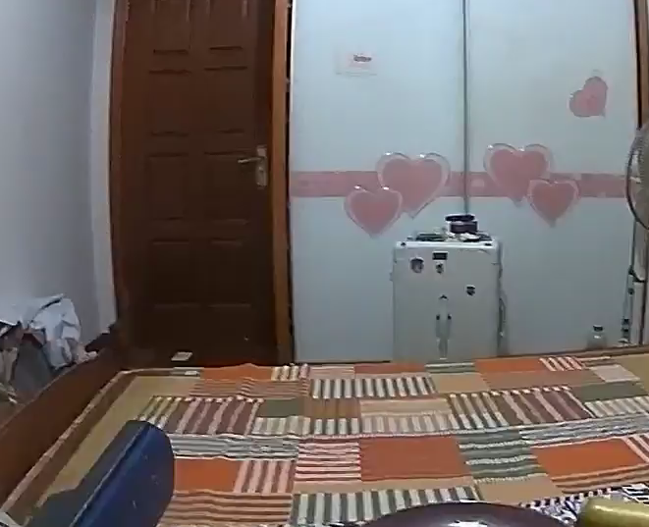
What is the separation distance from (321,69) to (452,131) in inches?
22.46

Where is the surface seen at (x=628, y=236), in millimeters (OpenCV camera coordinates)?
(1273, -115, 2311)

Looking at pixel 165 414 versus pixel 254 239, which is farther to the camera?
pixel 254 239

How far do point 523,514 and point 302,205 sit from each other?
6.464ft

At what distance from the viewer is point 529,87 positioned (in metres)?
2.255

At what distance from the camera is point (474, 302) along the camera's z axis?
1.969 metres

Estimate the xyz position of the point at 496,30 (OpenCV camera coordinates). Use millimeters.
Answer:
(667, -940, 2229)

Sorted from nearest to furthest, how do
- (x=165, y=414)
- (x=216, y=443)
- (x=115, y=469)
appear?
(x=115, y=469), (x=216, y=443), (x=165, y=414)

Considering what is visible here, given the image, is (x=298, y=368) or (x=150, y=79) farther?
(x=150, y=79)

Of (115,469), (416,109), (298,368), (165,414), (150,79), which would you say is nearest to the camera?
(115,469)

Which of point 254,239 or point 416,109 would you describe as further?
point 254,239

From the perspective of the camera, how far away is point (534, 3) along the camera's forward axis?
2.205 m

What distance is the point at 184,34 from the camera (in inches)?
111.66

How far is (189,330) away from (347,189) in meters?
1.209

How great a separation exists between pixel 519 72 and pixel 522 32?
0.554 ft

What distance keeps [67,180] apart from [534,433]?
7.640 ft

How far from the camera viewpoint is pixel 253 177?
2913mm

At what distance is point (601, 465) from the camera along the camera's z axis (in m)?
0.910

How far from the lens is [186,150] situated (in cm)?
291.0

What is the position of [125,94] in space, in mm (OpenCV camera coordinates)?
(-1036, -840, 2880)

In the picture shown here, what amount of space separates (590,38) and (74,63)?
2338 mm

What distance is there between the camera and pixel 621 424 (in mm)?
1065

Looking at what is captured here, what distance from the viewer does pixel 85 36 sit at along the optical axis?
2710 millimetres
